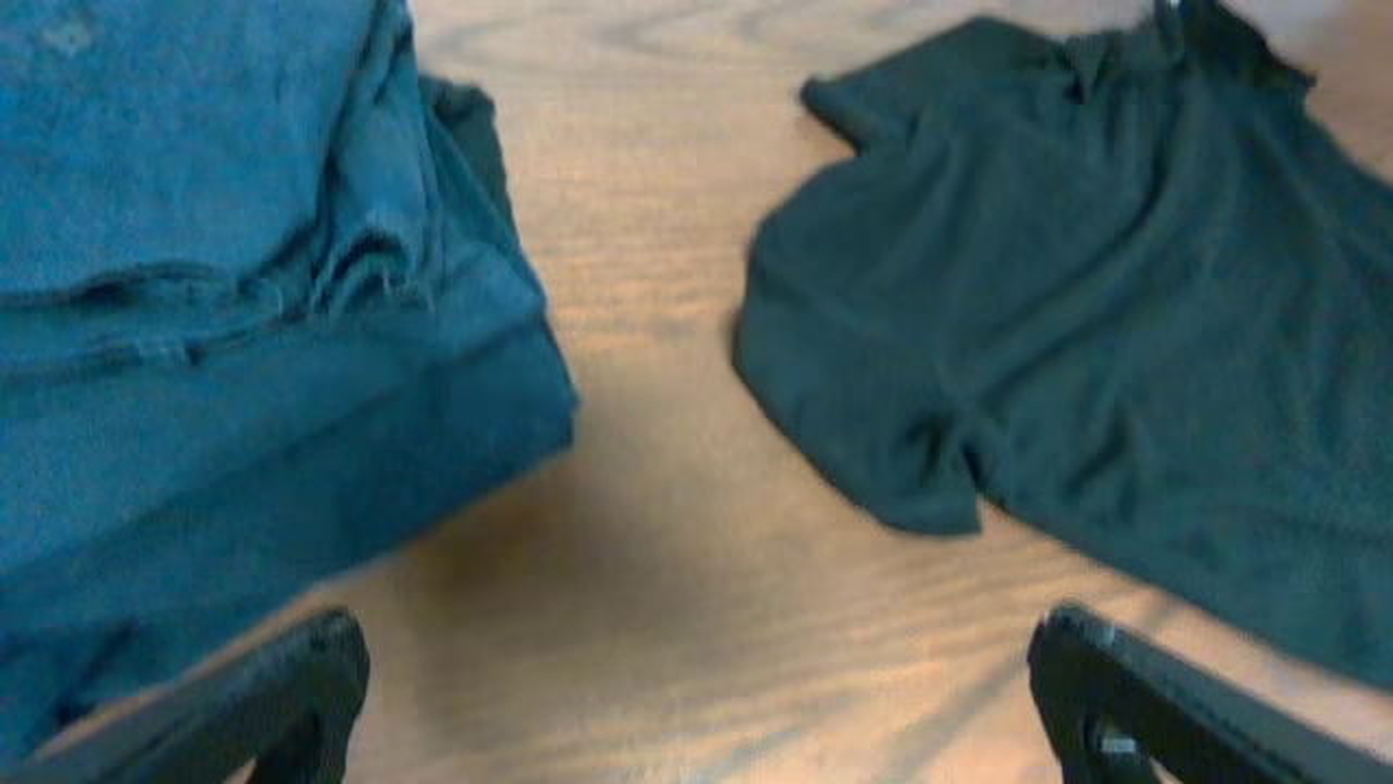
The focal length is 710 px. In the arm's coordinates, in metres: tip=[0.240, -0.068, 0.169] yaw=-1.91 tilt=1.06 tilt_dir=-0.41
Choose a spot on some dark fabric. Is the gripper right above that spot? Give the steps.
Dark fabric: pixel (1067, 316)
Where the gripper would land: (627, 779)
Gap right in the image: about 0.228 m
Gap up in the image: about 0.230 m
Image right, in the arm's axes = (cos(yaw), sin(yaw)) = (cos(-1.91), sin(-1.91)) = (-0.333, -0.943)
Image up, in the arm's axes = (-sin(yaw), cos(yaw)) = (0.943, -0.333)
Move = gap right * image right + gap up * image up = 0.228 * (-0.333, -0.943) + 0.230 * (0.943, -0.333) = (0.141, -0.292) m
Target = tip + move = (0.240, -0.068) + (0.141, -0.292) = (0.381, -0.360) m
Distance to move = sqrt(0.141^2 + (-0.292)^2) = 0.324 m
Lined up (within 0.02 m)? 0.324 >= 0.02, so no
